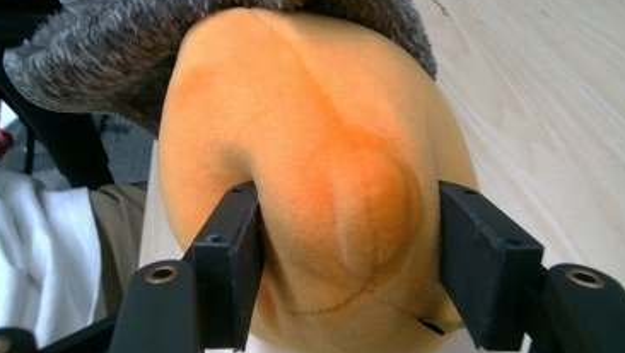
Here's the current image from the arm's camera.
(1) Which one is more distant from the lens: the ball at (327,147) or the cloth at (163,28)?
Solution: the cloth
(2) Could you check which is nearer to the camera, pixel (332,348) or pixel (89,34)?
Solution: pixel (332,348)
(3) What's the difference between how far pixel (583,166) is and how far pixel (118,41) is from the camera in centimeters?
Solution: about 9.4 centimetres
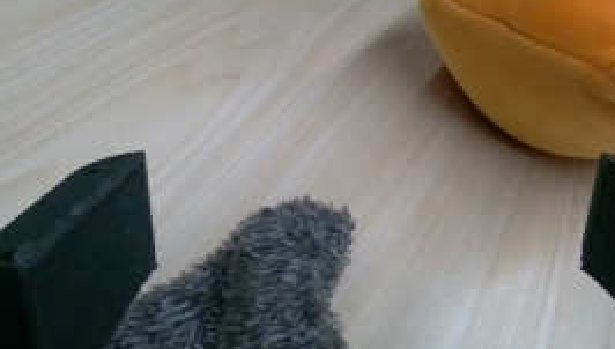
(4) Which one is more distant from the lens: pixel (461,93) or the orange plush toy at (609,12)?
Solution: pixel (461,93)
(5) Could you check which is nearer to the camera, pixel (246,320) or pixel (514,38)?
Solution: pixel (246,320)
(6) What's the difference between how far pixel (519,223) is and how far the grey cloth at (262,338) is from the camera in centimeters?
Solution: about 8.7 centimetres
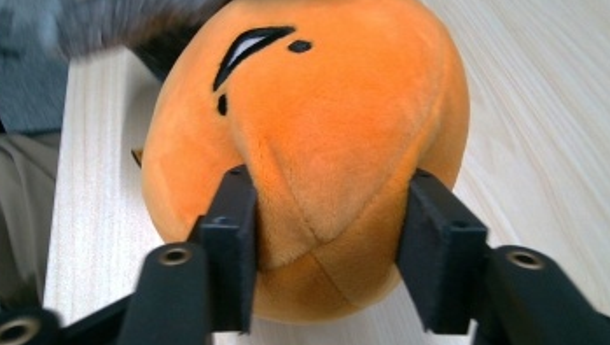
(7) Which one is more distant from the lens: pixel (280,27) or pixel (194,333)?
Solution: pixel (280,27)
(8) Could you check which is nearer to the camera, pixel (537,211) or pixel (441,184)?
Solution: pixel (441,184)
(9) What's the difference between how far pixel (119,237) is and how far the orange plush ball at (311,112) is from the camera in centimeters?
Solution: about 8.9 centimetres
